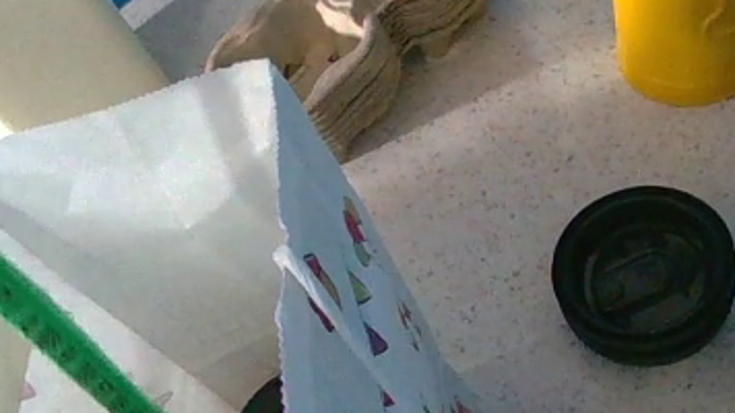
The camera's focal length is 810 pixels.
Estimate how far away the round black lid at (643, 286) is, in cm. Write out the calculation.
Actual size ~ 9.2 cm
Endpoints: (643, 186), (643, 364)
Apparent size = 364 - 186 = 178 px
Distance from the camera = focal length * actual size / apparent size = 810 * 9.2 / 178 = 41.9 cm
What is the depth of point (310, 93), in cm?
48.1
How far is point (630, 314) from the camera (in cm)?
40.9
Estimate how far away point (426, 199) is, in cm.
51.5
